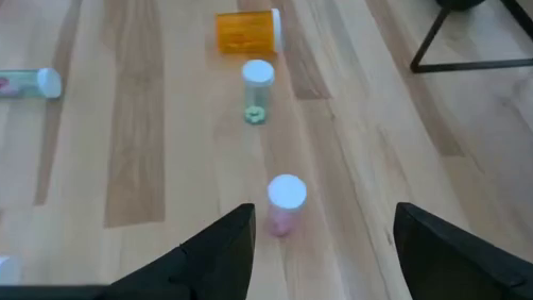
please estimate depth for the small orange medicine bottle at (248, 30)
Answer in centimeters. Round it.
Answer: 36 centimeters.
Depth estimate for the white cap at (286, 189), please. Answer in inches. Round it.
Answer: 9 inches.
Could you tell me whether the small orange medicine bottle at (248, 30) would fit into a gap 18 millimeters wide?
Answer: No.
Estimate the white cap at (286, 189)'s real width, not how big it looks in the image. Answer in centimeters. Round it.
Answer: 3 centimeters.
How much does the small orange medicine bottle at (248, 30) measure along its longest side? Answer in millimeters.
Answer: 67 millimeters.
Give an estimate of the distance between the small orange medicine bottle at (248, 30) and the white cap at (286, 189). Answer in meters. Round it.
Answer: 0.20 meters.
